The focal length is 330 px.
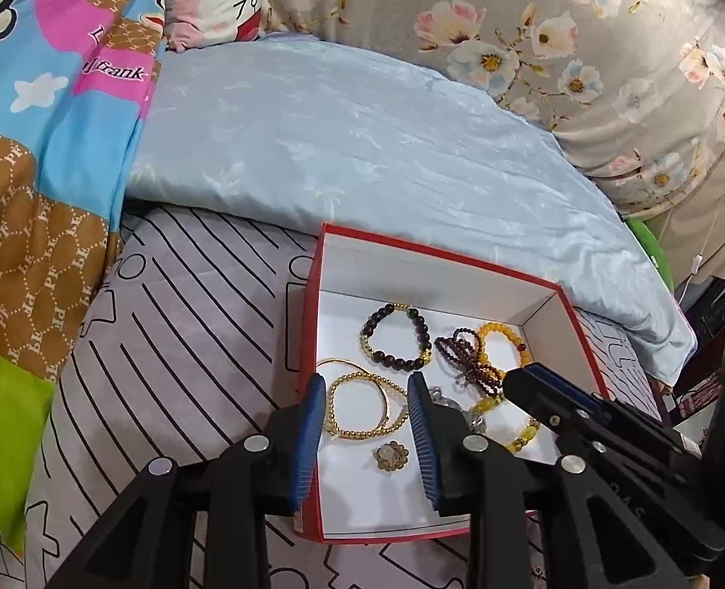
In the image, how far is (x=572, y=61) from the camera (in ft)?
2.23

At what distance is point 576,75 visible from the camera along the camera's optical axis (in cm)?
71.8

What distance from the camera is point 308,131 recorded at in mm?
347

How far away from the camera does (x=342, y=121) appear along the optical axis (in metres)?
0.40

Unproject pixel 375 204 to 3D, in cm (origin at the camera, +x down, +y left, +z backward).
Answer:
(-8.3, -1.2, -29.6)

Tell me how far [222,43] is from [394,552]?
88.2cm

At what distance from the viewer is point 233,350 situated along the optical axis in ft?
0.66

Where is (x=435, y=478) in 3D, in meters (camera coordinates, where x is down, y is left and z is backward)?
(0.045, -0.018, -0.070)

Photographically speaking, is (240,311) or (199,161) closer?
(240,311)

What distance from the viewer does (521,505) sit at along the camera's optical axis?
0.175 feet

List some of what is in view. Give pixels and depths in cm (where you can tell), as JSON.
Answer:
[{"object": "red box", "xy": [312, 322], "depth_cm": 16.5}, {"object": "small flower brooch", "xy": [390, 455], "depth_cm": 18.5}, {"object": "gold bangles", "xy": [365, 411]}]

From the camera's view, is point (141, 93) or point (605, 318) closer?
point (141, 93)

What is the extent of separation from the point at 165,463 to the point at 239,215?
0.23 m

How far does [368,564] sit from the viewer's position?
0.14 meters

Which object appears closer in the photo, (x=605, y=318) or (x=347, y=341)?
(x=347, y=341)

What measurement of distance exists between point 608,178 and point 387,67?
0.90 m

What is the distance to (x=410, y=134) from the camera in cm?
45.4

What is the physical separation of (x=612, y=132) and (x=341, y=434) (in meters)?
1.26
